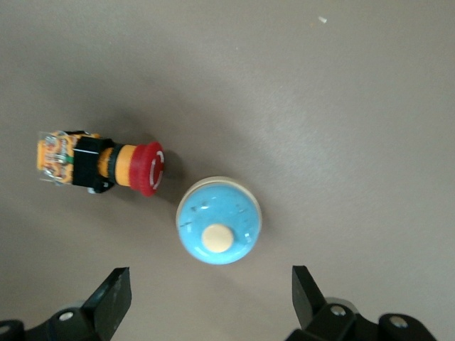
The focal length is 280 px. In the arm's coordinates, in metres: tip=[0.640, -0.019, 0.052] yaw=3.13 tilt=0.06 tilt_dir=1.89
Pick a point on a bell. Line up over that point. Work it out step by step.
Bell: pixel (219, 229)
Where the gripper would land: (212, 252)
Gap right in the picture ≈ 0.005 m
Gap up in the picture ≈ 0.018 m
Picture right, in the arm's axes = (cos(yaw), sin(yaw)) = (cos(3.13), sin(3.13)) = (-1.000, 0.012)
Picture up, in the arm's axes = (-sin(yaw), cos(yaw)) = (-0.012, -1.000)
Move = gap right × picture right + gap up × picture up = 0.005 × (-1.000, 0.012) + 0.018 × (-0.012, -1.000) = (-0.005, -0.018) m
Goal = tip + move = (0.640, -0.019) + (-0.005, -0.018) = (0.635, -0.037) m
Distance to move = √((-0.005)² + (-0.018)²) = 0.019 m
Lined up before the move (within 0.02 m)? 0.019 < 0.02, so yes
